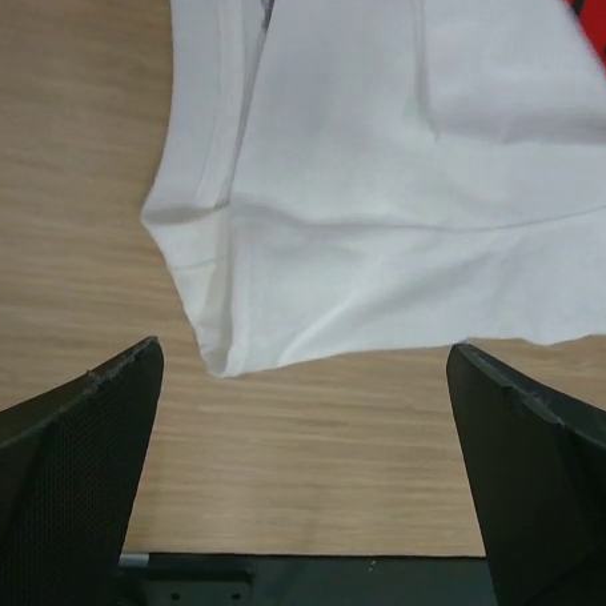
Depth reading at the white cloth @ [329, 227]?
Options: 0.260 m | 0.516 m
0.260 m

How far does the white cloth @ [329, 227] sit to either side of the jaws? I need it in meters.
right by 0.009 m

